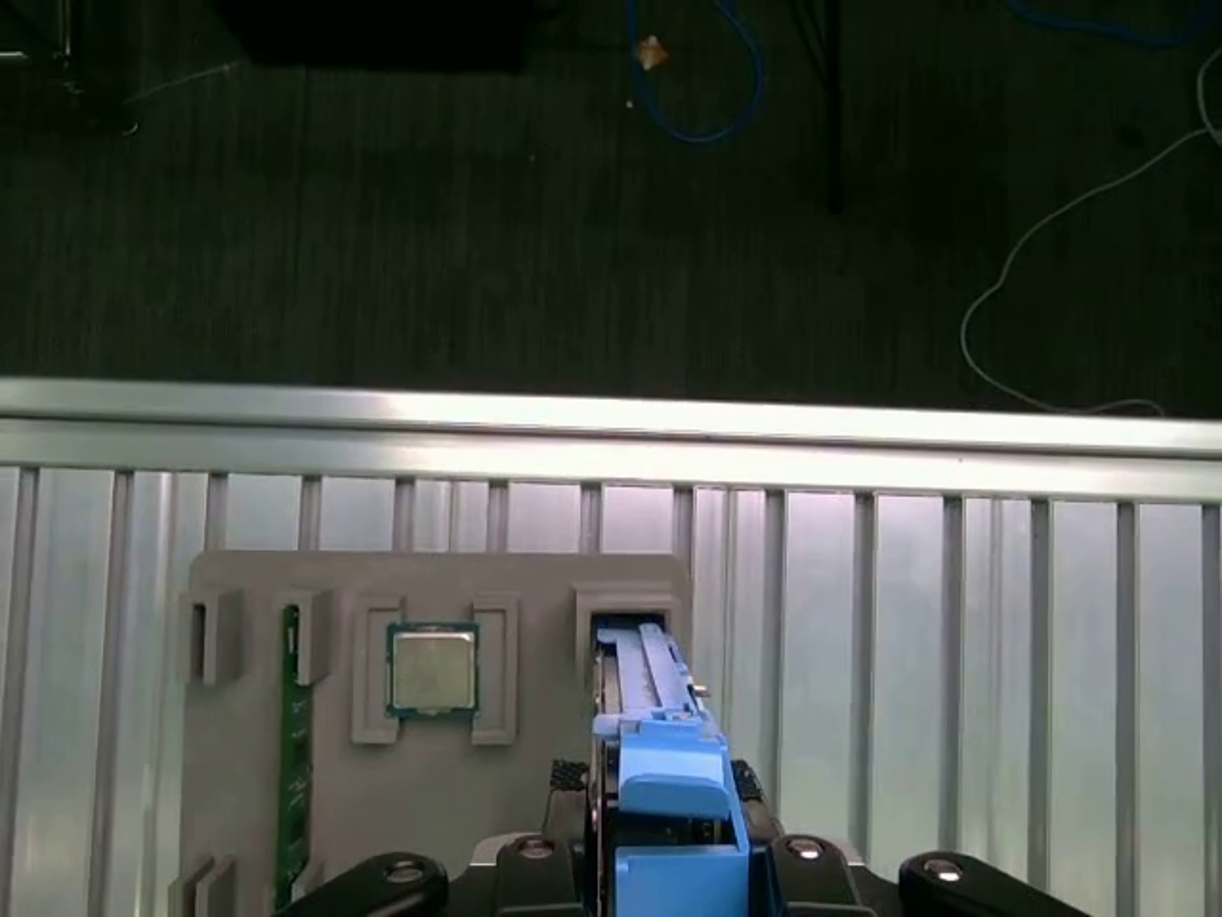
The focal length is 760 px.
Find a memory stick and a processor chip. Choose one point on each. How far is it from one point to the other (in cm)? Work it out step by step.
Memory stick: pixel (293, 746), depth ≈ 29.1 cm
Processor chip: pixel (432, 671), depth ≈ 29.7 cm
Gap across the image ≈ 5.9 cm
Depth gap = 29.7 - 29.1 = 0.6 cm
Total distance = √(gap across the image² + depth gap²) = √(5.9² + 0.6²) = 5.9 cm
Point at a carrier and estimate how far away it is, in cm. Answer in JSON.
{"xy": [669, 803], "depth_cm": 12.3}
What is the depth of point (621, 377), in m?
1.156
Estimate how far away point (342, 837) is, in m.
0.304
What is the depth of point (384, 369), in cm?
113.6
